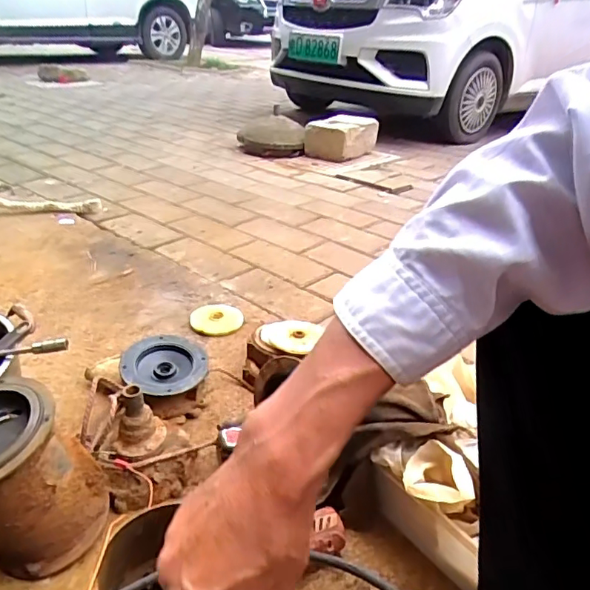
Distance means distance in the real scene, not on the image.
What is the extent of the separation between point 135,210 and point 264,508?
6.384 feet

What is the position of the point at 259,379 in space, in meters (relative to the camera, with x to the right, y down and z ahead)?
(-0.060, 0.141, 0.862)

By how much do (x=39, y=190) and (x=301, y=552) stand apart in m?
2.390

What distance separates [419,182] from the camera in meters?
2.640

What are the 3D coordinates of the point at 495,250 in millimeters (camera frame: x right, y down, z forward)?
(104, -23, 266)

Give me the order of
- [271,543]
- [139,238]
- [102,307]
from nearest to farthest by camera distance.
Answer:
[271,543], [102,307], [139,238]

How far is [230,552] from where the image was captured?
272 millimetres

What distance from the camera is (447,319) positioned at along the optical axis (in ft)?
0.912

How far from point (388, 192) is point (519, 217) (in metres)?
2.287

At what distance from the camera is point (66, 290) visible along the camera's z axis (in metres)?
1.329

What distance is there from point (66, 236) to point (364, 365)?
167.7 centimetres

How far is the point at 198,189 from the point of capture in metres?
2.488

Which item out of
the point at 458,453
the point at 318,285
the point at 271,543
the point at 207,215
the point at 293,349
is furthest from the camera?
the point at 207,215

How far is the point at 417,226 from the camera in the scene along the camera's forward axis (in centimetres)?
29.5

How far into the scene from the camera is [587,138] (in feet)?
0.818

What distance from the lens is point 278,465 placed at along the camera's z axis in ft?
0.886

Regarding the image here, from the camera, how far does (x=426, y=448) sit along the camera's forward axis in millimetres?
642

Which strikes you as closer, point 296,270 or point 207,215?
point 296,270

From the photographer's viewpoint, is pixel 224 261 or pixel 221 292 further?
pixel 224 261

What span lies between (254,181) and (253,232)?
1030 mm

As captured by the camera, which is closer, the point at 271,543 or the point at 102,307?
the point at 271,543

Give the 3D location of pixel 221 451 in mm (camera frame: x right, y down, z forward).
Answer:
(-106, 224, 735)

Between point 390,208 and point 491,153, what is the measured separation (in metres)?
1.916
